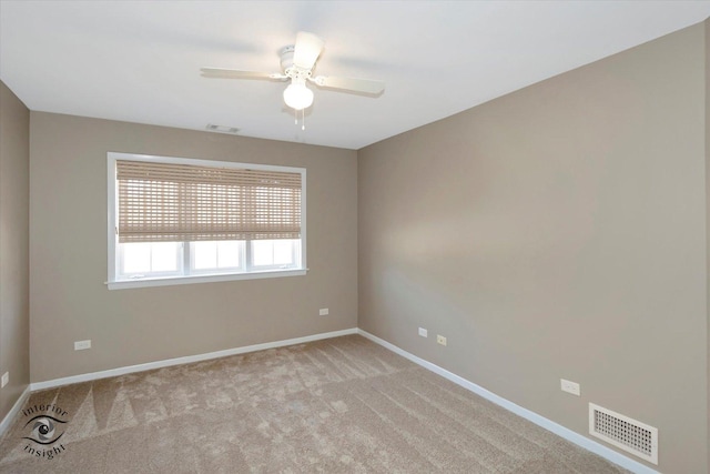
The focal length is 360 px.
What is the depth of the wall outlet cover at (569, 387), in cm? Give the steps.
Edges: (560, 384), (580, 390)
Actual span ~ 15.3 cm
Span in the image = sqrt((580 - 560)**2 + (390 - 384)**2) = 21 px
Distance = focal length * actual span / span in the image = 360 * 15.3 / 21 = 262.3 cm
